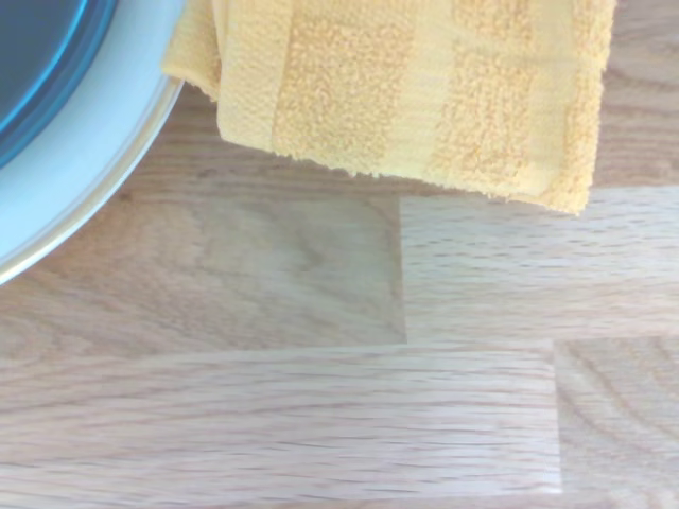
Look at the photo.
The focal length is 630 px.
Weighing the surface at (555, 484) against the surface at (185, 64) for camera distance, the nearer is the surface at (185, 64).
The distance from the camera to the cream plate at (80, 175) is 7.5 inches.
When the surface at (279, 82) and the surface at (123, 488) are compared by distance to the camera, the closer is the surface at (279, 82).
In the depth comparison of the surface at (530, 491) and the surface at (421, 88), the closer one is the surface at (421, 88).
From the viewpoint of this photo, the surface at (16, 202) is 7.4 inches away.
